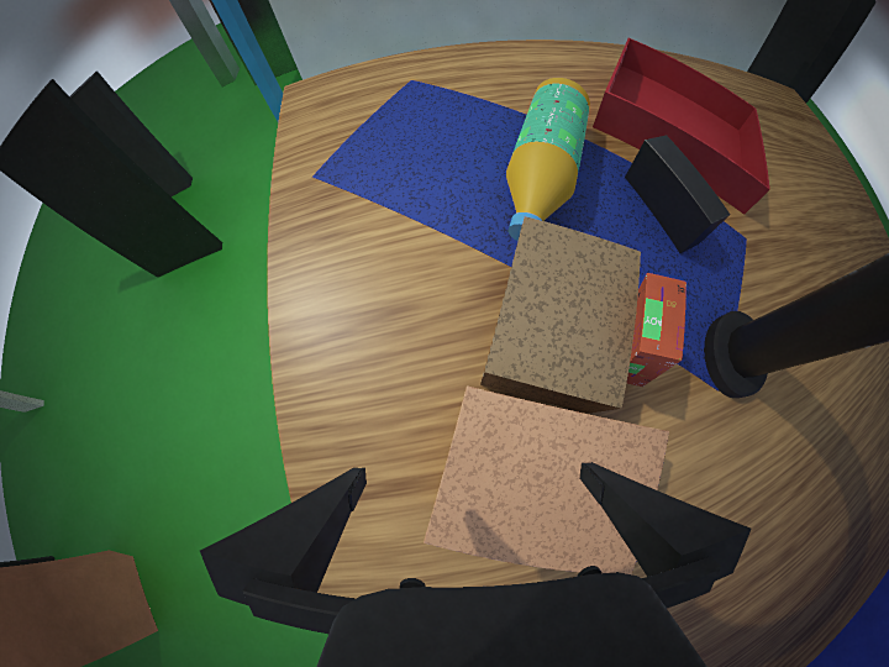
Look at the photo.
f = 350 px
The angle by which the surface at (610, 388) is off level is 0°.
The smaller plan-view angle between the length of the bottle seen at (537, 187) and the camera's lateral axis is 70°.
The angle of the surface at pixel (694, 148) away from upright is 0°.
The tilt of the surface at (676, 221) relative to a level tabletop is 90°.
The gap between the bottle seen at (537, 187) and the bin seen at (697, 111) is 1.6 cm.
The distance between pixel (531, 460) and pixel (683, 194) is 29.1 cm.
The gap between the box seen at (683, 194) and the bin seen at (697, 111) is 3.7 cm.
